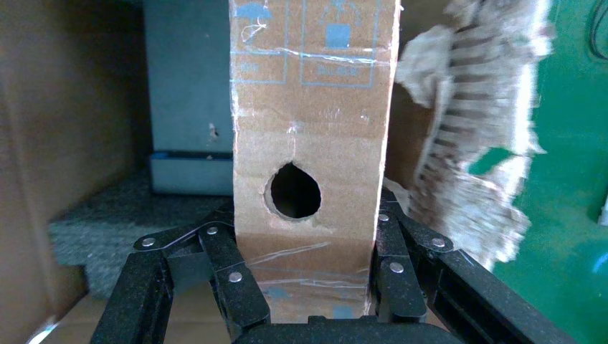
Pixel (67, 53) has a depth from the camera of 0.280 m.
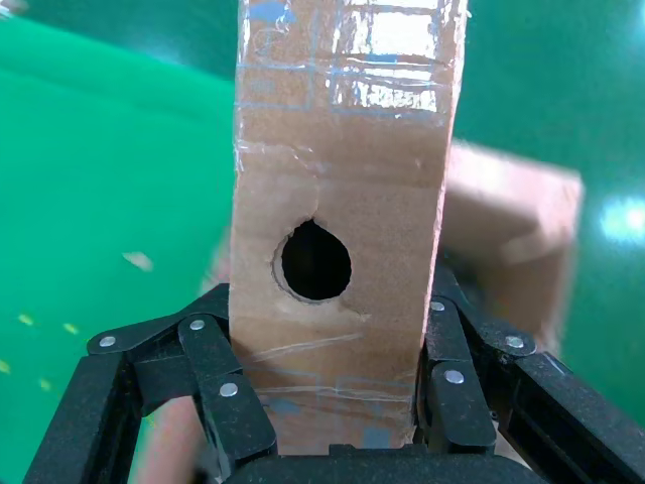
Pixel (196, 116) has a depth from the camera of 0.564 m.
